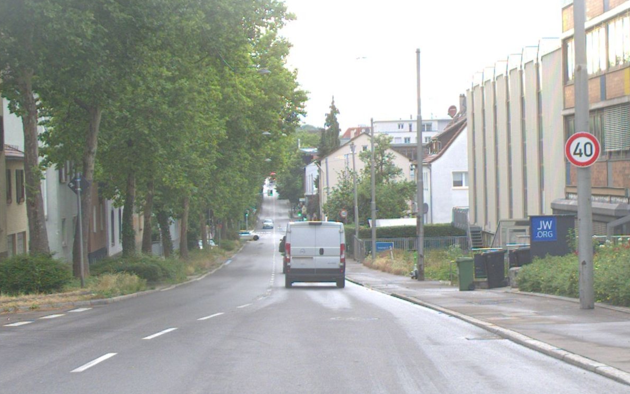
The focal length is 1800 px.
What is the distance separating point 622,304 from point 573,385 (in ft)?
47.3

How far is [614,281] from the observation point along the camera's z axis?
108ft

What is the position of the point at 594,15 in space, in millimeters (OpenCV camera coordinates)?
(11572, -7479, 74970)

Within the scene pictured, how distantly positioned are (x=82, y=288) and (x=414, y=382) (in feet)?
79.0

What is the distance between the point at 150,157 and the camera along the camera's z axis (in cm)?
6003

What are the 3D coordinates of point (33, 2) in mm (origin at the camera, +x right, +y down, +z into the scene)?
(-5882, -4037, 37832)

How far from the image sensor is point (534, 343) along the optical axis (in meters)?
23.2

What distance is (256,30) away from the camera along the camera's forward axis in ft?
209

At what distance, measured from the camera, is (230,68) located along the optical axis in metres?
72.3

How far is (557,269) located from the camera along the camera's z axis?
135 ft

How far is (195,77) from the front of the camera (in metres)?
61.4

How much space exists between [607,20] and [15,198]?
24.1m

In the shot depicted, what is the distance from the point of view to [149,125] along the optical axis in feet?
196

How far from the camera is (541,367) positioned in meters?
19.3

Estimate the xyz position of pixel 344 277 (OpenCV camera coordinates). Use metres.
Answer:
(0.99, 2.68, 60.76)
